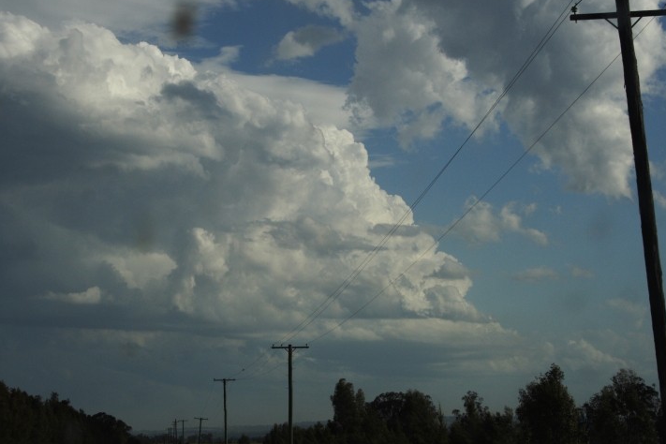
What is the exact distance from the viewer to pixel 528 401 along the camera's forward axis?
49.4 metres

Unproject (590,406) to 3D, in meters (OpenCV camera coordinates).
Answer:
(16.75, 11.98, 57.33)

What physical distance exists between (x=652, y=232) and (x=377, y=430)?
56656mm

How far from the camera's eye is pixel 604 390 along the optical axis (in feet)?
184

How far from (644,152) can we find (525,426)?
128 feet

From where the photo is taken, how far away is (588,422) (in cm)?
5752

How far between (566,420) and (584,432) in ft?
10.7

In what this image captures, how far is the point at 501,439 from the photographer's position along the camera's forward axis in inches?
2097

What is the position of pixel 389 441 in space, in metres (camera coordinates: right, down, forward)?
(4.22, 16.55, 65.76)

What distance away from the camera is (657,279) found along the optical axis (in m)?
13.7

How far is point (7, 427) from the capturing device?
66622mm

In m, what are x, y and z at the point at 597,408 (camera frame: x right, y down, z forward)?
(16.69, 11.82, 55.73)

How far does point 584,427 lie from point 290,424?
58.5ft

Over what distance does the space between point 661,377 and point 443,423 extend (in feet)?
183

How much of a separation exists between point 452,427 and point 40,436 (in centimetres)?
3556

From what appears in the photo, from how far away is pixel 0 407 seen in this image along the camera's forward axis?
69.2 metres

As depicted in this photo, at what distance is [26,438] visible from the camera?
6835 cm

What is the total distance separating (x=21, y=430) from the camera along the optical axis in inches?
2719
